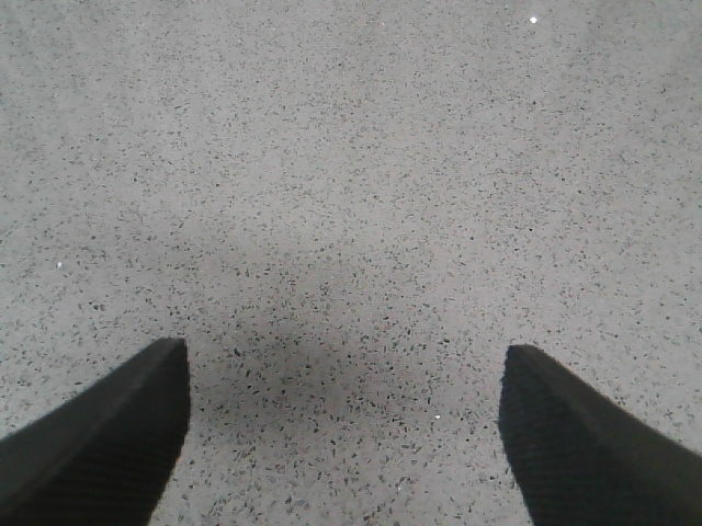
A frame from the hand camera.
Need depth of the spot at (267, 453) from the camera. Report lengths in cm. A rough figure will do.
Maybe 27 cm.
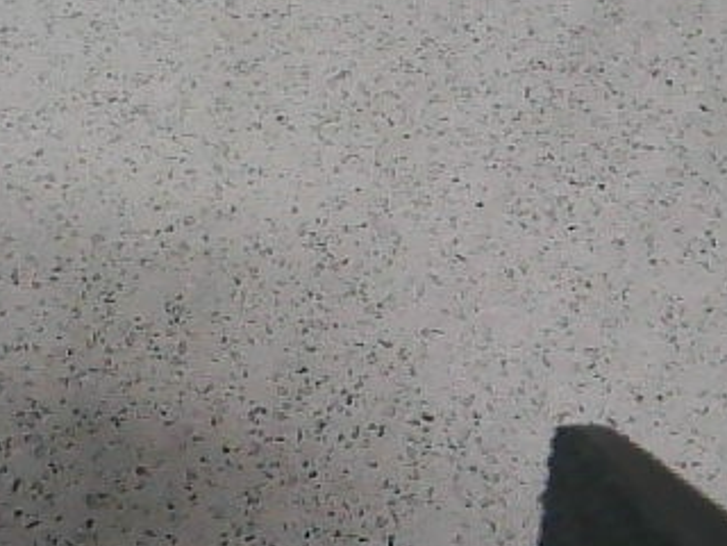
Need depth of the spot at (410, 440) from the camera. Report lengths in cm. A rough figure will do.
Maybe 31 cm.
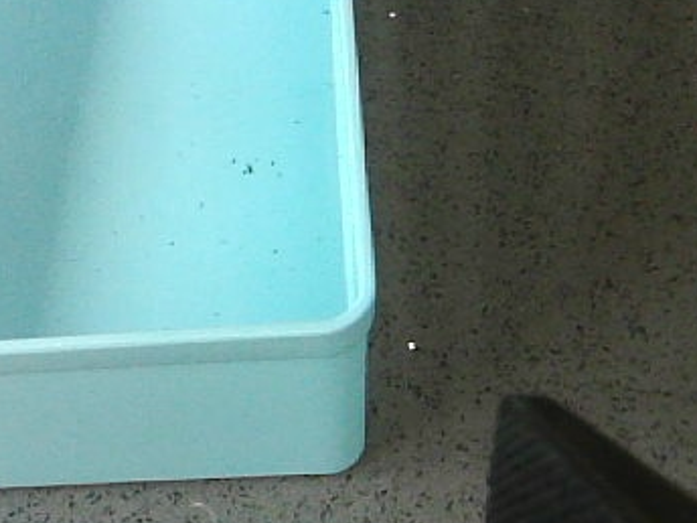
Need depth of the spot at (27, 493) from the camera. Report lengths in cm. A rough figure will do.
Maybe 35 cm.
